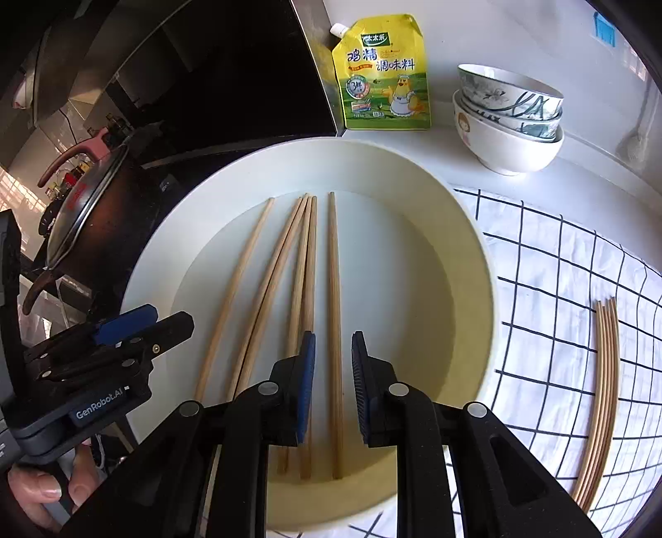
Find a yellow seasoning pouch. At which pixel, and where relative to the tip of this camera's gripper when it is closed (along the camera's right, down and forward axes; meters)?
(383, 75), offset (0.067, -0.313, 0.121)

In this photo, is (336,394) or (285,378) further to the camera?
(336,394)

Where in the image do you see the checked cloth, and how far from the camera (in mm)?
(550, 290), 166 mm

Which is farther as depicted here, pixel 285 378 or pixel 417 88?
pixel 417 88

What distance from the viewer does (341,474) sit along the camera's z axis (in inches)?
5.20

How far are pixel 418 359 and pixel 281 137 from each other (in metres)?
0.37

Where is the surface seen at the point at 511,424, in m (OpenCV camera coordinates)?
(0.136, 0.108, 0.135)

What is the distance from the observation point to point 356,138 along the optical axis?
323 mm

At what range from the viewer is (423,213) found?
7.08 inches

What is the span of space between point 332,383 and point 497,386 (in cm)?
12.7

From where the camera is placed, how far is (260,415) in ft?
0.21

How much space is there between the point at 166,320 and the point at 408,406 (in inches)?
5.60

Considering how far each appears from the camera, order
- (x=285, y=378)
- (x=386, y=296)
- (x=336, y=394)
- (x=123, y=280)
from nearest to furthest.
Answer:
(x=285, y=378) < (x=336, y=394) < (x=386, y=296) < (x=123, y=280)

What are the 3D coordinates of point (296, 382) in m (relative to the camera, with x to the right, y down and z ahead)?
(-0.012, 0.034, 0.083)

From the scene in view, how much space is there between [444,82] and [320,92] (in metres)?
0.17

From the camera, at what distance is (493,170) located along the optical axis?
0.24 metres

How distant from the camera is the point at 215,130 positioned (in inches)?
14.66

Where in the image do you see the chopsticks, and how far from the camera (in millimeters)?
[306,298], 193 millimeters

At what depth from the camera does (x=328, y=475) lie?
13.4 cm

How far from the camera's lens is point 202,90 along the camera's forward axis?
11.21 inches
